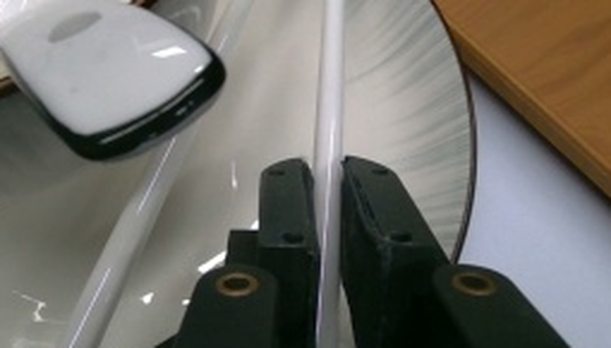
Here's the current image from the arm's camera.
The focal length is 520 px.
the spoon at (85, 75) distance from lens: 0.05 meters
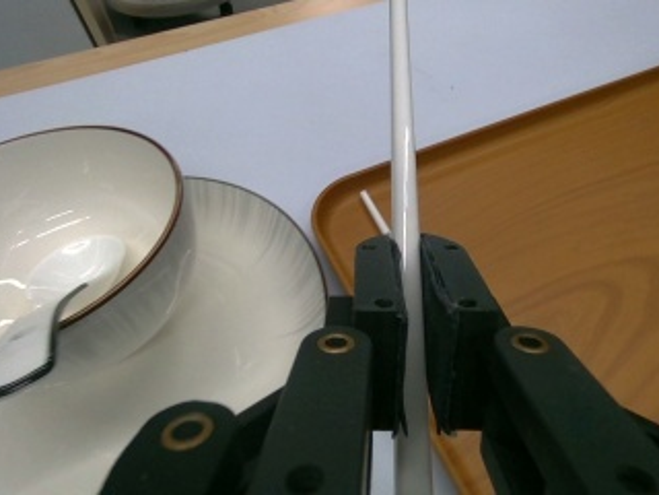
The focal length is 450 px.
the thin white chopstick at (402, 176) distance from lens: 0.12 meters
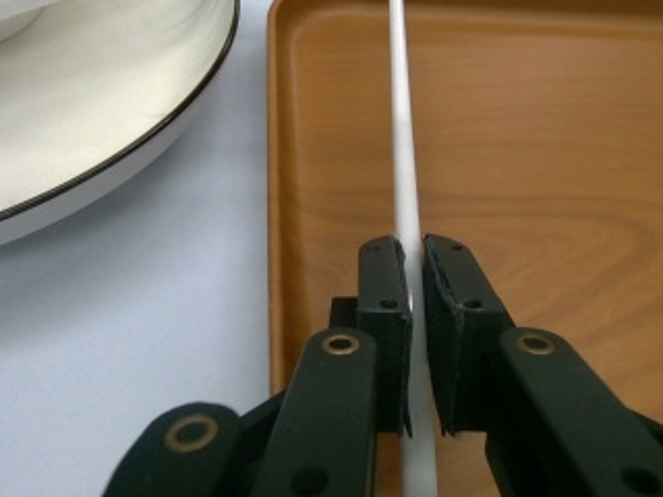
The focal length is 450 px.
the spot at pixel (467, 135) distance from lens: 0.16 meters
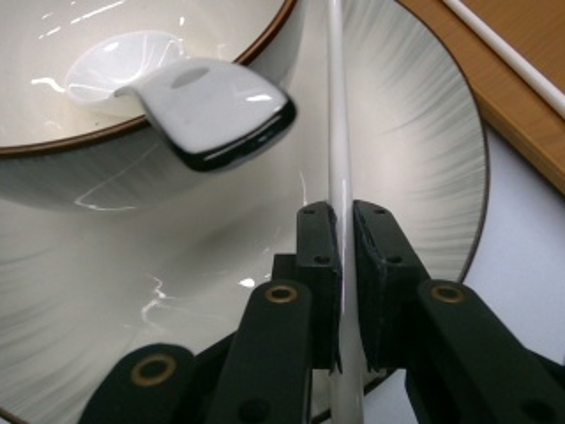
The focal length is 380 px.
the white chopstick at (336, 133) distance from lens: 0.12 meters
